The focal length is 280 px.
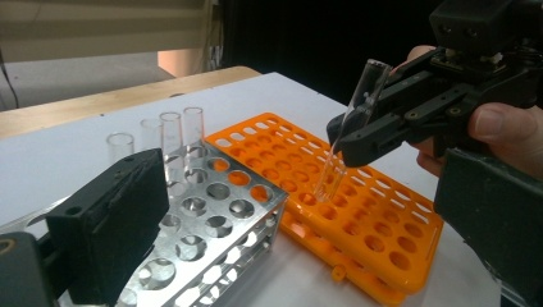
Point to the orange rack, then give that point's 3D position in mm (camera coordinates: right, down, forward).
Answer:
[359, 211], at (84, 55, 259)

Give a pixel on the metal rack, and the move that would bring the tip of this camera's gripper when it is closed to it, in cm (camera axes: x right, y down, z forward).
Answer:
(211,211), offset (-5.0, 3.4, 7.8)

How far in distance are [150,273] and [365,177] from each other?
0.768 feet

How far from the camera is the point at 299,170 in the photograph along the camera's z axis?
291mm

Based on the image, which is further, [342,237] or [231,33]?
[231,33]

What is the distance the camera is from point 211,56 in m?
1.81

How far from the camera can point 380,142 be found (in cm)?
16.9

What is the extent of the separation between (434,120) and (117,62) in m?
2.52

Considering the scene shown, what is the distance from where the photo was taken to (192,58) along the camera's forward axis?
6.244 feet

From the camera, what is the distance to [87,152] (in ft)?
1.05

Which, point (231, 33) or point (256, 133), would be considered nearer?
point (256, 133)

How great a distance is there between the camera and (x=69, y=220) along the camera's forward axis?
0.178 ft

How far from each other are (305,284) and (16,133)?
1.305ft

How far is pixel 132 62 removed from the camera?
224.0 cm

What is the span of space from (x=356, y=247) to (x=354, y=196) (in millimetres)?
63

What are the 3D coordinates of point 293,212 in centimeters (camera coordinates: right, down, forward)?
(2.1, 5.4, 24.7)

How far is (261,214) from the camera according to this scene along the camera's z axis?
19.9cm

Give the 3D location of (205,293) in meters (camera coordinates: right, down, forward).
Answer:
(-0.042, 0.092, 0.181)
